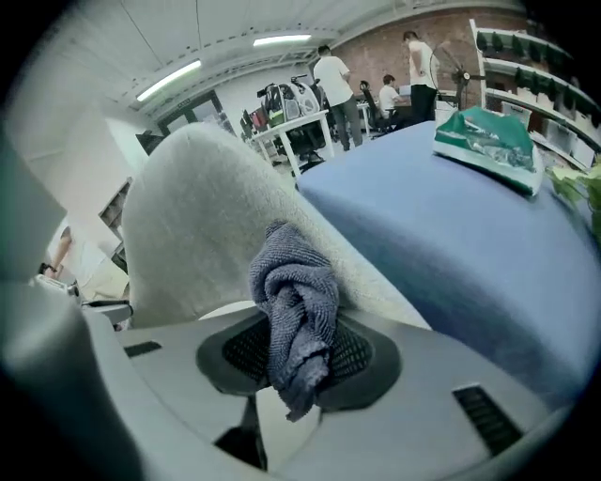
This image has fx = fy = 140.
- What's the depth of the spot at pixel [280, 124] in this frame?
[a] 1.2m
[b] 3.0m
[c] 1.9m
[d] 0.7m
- [a] 1.2m
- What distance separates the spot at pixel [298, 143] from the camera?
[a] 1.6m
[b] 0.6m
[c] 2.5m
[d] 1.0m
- [a] 1.6m
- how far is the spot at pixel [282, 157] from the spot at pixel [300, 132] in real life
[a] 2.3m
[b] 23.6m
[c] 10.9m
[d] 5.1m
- [a] 2.3m
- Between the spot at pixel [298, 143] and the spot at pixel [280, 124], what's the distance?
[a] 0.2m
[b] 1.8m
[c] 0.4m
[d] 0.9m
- [c] 0.4m
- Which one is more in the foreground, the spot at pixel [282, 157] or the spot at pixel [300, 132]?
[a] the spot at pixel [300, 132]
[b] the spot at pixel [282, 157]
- [a] the spot at pixel [300, 132]
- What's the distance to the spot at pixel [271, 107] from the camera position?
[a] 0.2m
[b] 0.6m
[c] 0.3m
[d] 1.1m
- [d] 1.1m
